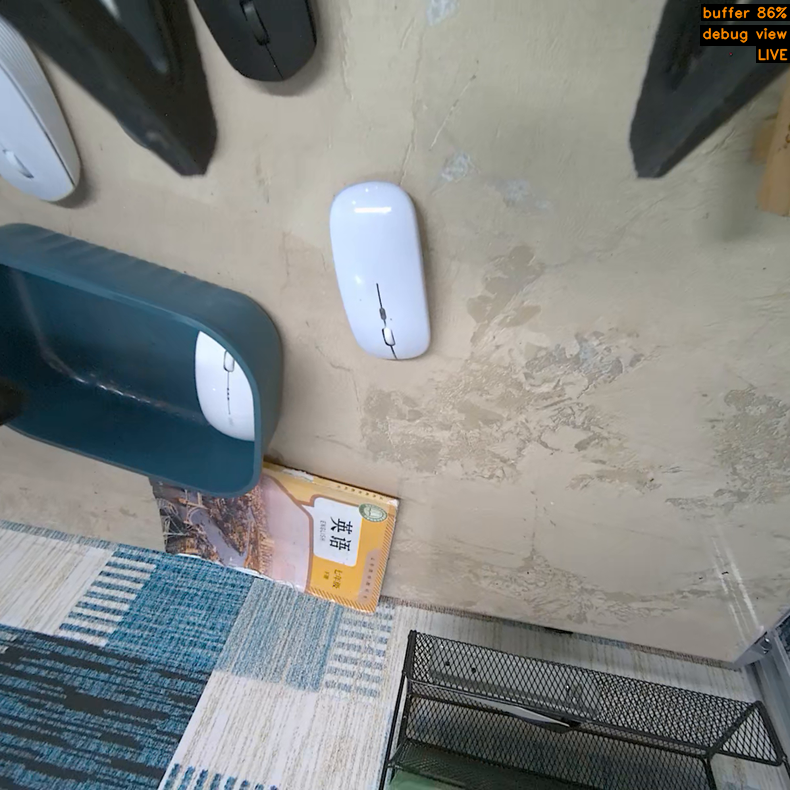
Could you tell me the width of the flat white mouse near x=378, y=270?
About 5.5 cm
